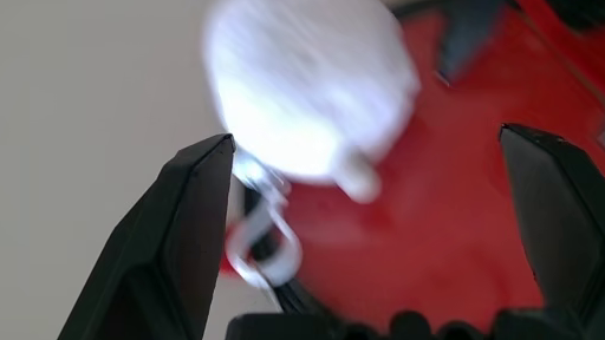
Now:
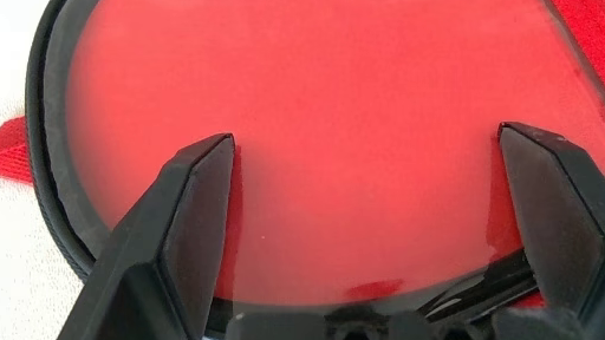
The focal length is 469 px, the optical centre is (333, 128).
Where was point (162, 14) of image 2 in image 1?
hidden
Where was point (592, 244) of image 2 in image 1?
on the gripper
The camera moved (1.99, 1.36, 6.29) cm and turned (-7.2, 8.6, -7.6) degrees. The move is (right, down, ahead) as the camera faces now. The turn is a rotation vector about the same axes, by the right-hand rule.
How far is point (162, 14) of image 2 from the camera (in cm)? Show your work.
Same point in image 1: hidden, so can't triangulate
Depth ≈ 16.1 cm
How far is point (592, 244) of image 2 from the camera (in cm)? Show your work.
Same point in image 1: it moves with the camera, so can't triangulate
Depth ≈ 7.8 cm
